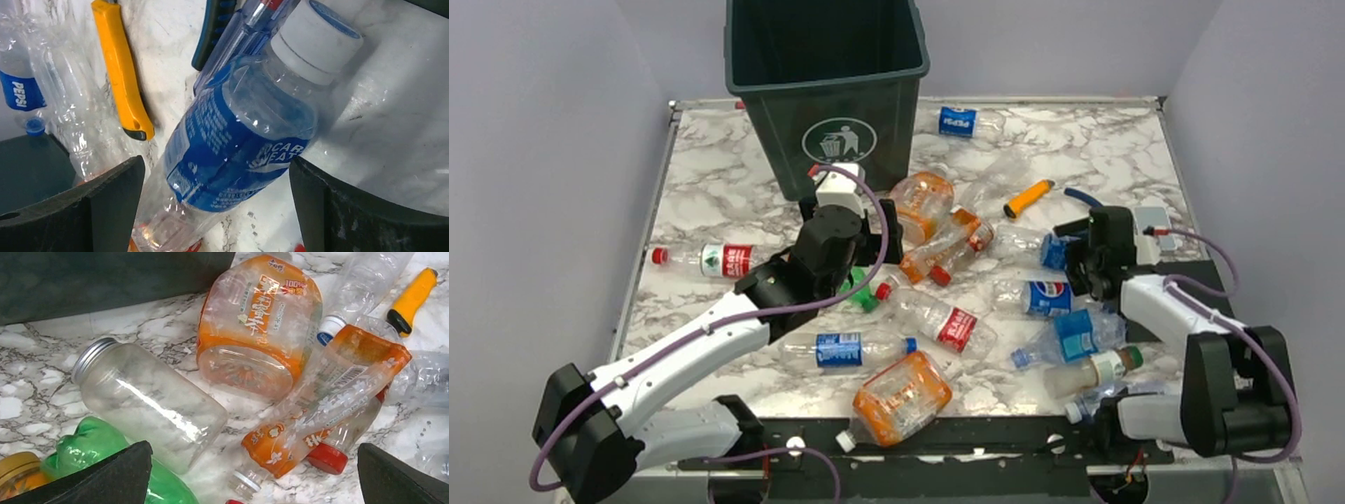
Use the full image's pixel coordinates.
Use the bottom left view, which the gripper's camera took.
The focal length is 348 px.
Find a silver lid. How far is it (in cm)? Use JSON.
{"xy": [91, 357], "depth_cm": 28.2}
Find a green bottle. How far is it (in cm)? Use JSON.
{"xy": [160, 500], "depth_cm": 27.5}
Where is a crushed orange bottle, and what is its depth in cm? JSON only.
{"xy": [328, 399], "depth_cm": 30.8}
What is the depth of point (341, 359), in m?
0.344
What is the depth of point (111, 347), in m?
0.291
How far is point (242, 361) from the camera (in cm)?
31.9
